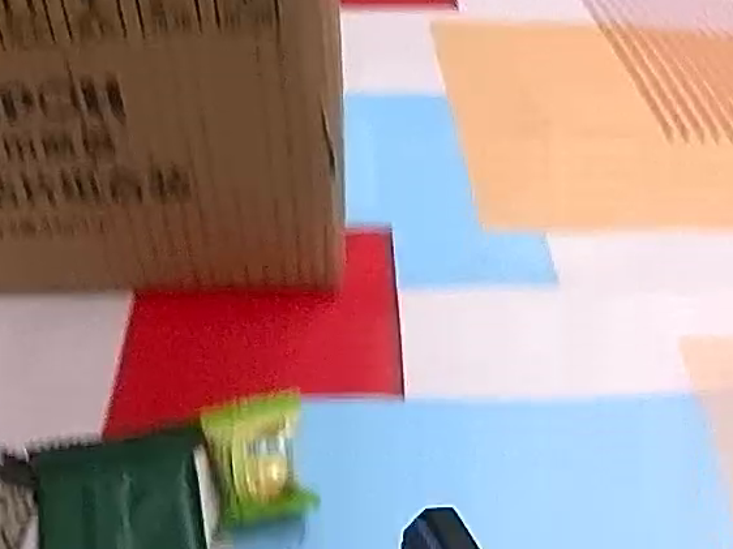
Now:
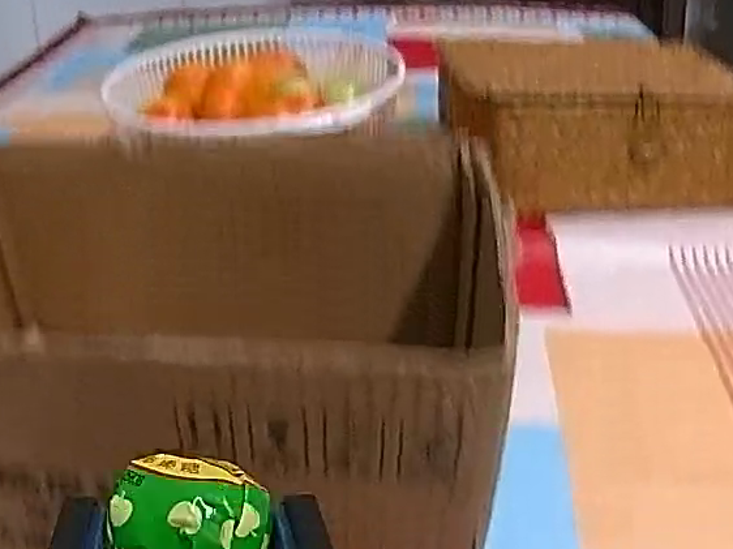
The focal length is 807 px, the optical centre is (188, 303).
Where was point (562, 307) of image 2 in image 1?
[449, 4]
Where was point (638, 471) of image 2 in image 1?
[533, 129]
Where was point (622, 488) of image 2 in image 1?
[516, 142]
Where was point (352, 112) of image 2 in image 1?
out of view
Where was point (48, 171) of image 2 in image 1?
out of view
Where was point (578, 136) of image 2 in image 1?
out of view
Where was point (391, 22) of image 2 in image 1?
out of view
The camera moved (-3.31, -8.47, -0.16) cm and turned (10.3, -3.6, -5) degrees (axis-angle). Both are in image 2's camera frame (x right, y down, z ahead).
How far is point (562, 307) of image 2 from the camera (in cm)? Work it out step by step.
Match in image 1: (449, 4)
Lens distortion: too large to triangulate
Depth by eye ~ 45.3 cm
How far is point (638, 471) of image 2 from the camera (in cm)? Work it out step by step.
Match in image 1: (533, 129)
Lens distortion: too large to triangulate
Depth by eye ~ 33.9 cm
